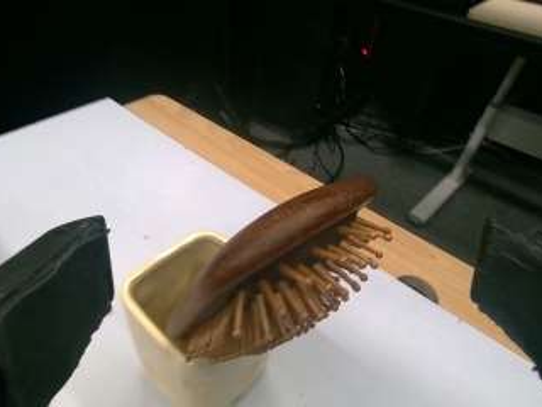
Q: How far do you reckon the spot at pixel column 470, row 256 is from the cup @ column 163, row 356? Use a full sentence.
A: As the crow flies, the spot at pixel column 470, row 256 to the cup @ column 163, row 356 is 141 centimetres.
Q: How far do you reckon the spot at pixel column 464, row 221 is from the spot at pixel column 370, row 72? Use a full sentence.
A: As the crow flies, the spot at pixel column 464, row 221 to the spot at pixel column 370, row 72 is 89 centimetres.
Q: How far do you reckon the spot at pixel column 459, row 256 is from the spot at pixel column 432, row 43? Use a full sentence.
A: As the crow flies, the spot at pixel column 459, row 256 to the spot at pixel column 432, row 43 is 82 centimetres.
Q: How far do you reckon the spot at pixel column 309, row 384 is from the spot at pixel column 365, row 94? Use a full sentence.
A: As the crow flies, the spot at pixel column 309, row 384 to the spot at pixel column 365, row 94 is 190 centimetres.
